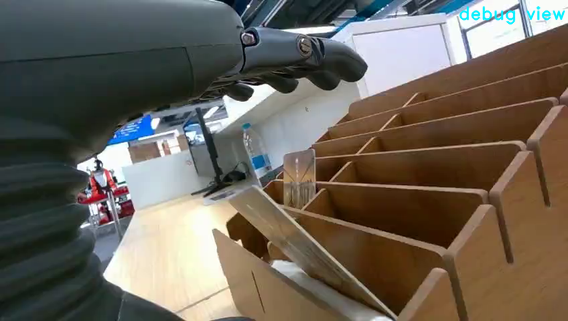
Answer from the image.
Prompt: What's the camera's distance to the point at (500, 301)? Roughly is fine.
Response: 8cm

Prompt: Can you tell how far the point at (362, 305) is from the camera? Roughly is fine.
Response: 9cm

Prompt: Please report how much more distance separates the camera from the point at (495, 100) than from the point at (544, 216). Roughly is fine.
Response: 4cm

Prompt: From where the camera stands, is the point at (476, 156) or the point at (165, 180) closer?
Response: the point at (476, 156)

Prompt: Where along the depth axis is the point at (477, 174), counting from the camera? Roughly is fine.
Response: 10cm

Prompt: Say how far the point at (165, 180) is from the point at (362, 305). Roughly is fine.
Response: 159cm

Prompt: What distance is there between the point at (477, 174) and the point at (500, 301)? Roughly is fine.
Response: 4cm

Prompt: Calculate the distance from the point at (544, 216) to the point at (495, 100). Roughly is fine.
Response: 7cm

